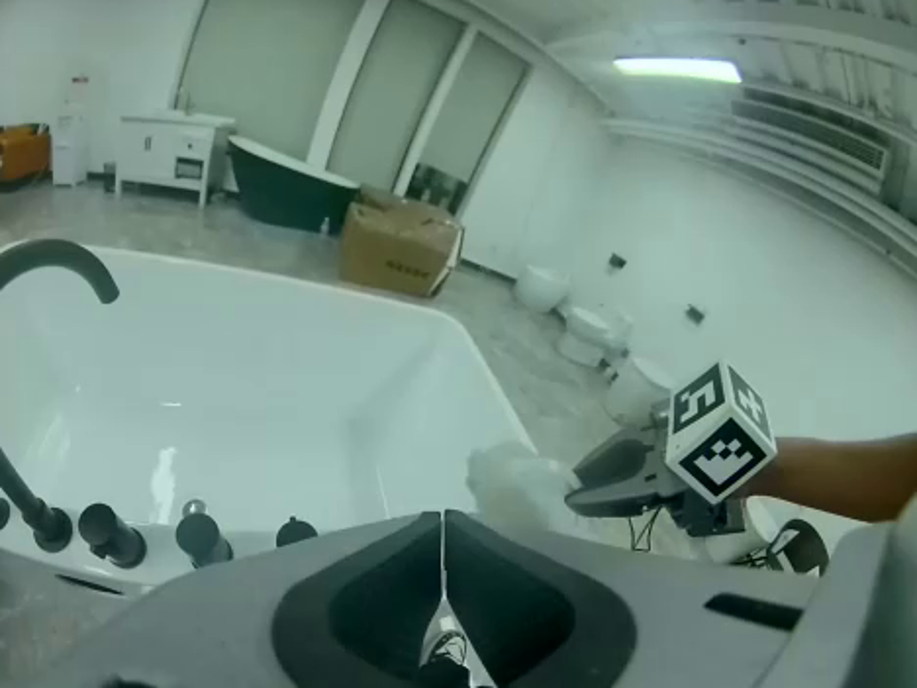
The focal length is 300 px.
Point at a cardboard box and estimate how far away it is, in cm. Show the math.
Location: (404, 245)
Endpoints: (343, 231), (457, 260)
Apparent size = √((457 − 343)² + (260 − 231)²) = 118 px
Real size ≈ 87.9 cm
Distance = focal length × real size ÷ apparent size = 300 × 87.9 ÷ 118 = 223.5 cm
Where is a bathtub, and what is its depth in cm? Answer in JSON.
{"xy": [273, 398], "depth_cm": 88.5}
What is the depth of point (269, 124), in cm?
234.1
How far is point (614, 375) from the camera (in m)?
2.823
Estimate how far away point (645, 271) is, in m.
2.699
